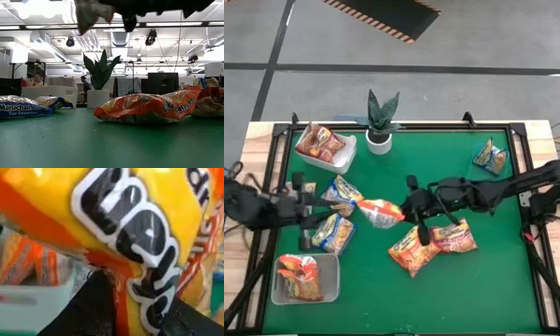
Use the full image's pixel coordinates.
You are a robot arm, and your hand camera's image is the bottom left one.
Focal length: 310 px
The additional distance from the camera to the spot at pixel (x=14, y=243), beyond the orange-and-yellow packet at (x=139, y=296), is 35.1 cm.
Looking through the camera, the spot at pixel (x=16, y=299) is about 34.1 cm away.
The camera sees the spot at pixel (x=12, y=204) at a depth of 6.1 cm.
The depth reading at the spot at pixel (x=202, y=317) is 7.1 cm.
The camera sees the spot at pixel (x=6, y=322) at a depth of 36.8 cm.
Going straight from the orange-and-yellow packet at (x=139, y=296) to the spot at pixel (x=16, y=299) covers 29.7 cm.
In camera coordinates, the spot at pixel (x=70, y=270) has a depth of 37.5 cm.
